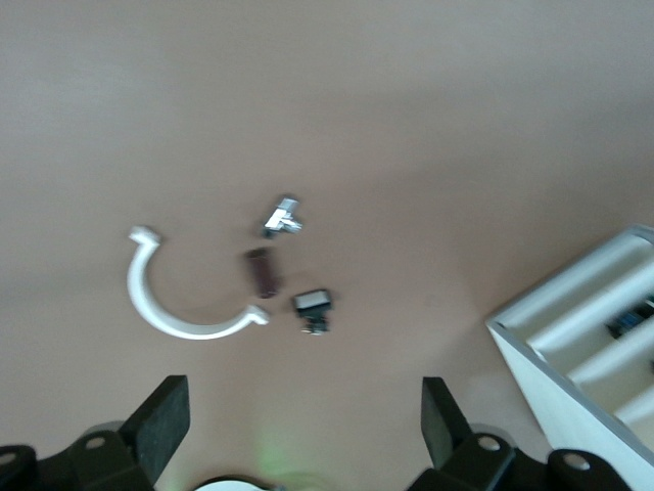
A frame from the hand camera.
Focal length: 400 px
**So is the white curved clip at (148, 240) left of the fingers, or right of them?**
left

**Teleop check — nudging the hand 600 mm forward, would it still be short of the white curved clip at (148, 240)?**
no

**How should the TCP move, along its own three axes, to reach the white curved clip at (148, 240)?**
left: 207 mm; up: 46 mm; forward: 311 mm

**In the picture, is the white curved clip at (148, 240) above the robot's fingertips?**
yes

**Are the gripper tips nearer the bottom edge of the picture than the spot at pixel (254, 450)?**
no

